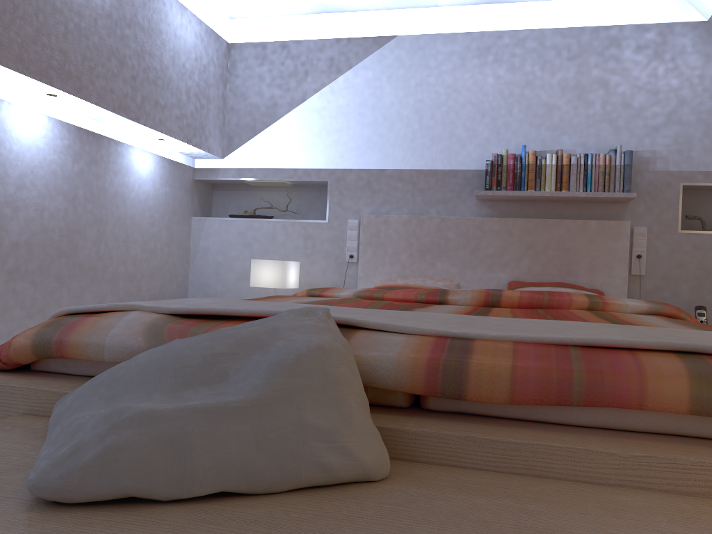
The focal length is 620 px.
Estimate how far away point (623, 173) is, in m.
3.60
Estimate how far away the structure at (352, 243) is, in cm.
416.3
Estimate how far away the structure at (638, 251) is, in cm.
372.9
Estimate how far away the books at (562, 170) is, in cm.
374.0
